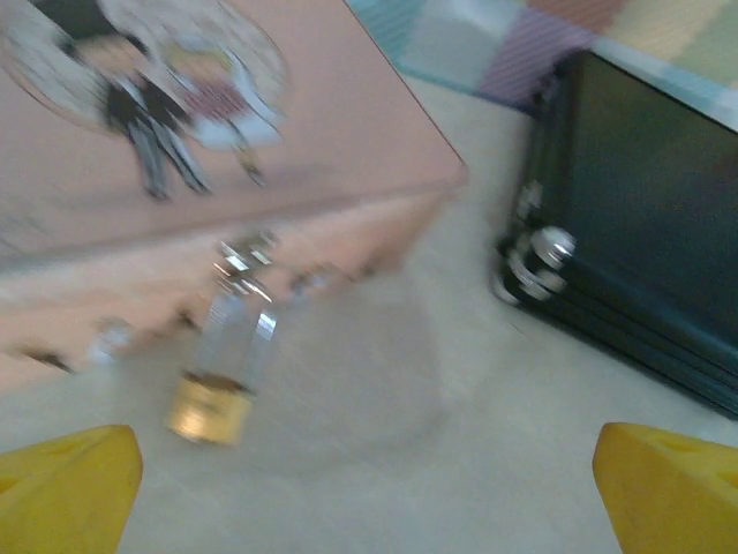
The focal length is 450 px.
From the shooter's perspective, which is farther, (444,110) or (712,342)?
(444,110)

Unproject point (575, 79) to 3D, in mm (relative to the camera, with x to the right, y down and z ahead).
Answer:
(185, -173, 388)

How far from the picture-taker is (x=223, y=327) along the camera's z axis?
232 millimetres

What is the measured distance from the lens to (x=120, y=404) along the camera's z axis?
19.7 cm

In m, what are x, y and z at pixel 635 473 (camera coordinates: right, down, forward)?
(0.049, 0.035, 0.081)

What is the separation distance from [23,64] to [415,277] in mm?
220

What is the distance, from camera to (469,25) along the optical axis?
0.415 meters

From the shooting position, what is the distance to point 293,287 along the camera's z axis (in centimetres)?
23.3

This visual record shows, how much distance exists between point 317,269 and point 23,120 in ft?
0.426

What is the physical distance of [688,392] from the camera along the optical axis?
30.2cm

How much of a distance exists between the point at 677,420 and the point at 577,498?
113 mm

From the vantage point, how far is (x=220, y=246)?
167mm

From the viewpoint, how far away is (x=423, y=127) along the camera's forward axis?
23.4cm

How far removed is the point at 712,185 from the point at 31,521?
454mm

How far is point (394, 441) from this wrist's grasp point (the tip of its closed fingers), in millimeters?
147

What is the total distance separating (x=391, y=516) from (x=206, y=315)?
0.128 metres

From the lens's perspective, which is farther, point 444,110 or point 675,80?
point 675,80

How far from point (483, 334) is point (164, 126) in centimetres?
21.3

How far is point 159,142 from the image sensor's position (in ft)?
0.563

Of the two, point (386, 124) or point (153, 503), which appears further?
point (386, 124)

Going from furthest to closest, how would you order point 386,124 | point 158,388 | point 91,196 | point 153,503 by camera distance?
point 386,124 → point 158,388 → point 153,503 → point 91,196

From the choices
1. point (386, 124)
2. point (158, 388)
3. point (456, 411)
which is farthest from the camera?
point (456, 411)

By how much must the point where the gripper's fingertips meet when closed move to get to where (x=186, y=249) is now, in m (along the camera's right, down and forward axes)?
(-0.062, -0.045, 0.065)

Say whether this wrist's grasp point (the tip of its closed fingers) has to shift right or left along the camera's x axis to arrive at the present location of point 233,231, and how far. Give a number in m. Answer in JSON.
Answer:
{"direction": "left", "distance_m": 0.047}

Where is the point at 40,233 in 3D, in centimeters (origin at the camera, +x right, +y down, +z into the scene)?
(-9.9, -1.4, 13.8)

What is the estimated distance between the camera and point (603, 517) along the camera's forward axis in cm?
24.8

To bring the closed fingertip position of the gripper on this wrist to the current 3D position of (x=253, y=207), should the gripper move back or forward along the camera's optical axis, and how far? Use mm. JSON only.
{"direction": "forward", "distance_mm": 78}
